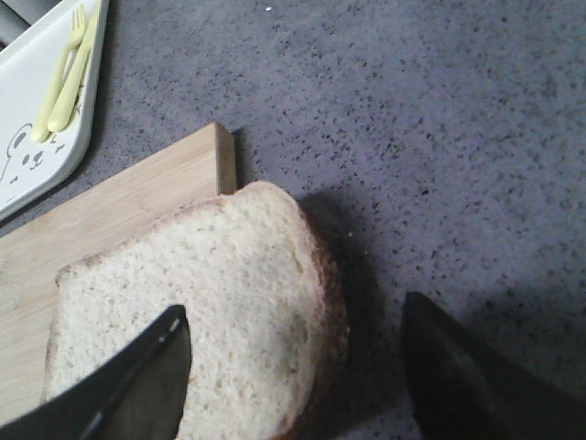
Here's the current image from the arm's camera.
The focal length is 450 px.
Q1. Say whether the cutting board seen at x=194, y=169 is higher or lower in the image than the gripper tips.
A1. Higher

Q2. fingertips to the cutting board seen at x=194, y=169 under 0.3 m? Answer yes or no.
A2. Yes

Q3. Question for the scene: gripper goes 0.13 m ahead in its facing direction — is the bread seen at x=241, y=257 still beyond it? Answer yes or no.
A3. No

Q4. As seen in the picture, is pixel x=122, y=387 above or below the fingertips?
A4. Below

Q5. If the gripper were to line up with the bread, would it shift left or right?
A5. left

